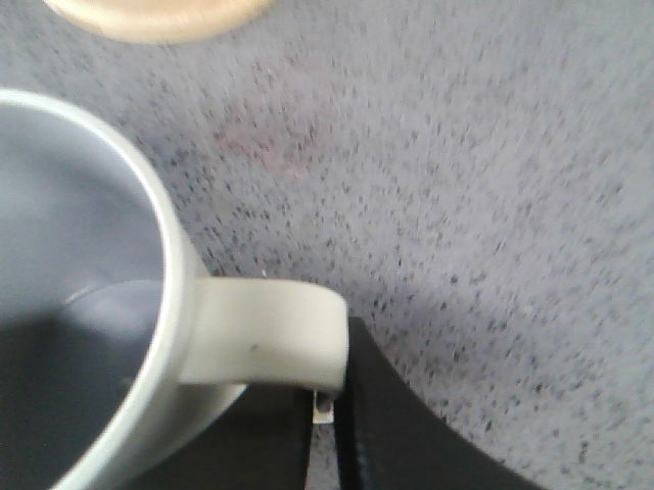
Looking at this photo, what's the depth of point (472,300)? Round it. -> Approximately 0.19 metres.
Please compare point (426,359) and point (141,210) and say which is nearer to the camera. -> Point (141,210) is closest.
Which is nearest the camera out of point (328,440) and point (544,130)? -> Pretty sure it's point (328,440).
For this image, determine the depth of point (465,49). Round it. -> Approximately 0.25 metres.
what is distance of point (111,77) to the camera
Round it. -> It's 0.22 metres away.
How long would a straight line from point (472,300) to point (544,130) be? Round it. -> Roughly 0.09 metres in a straight line.
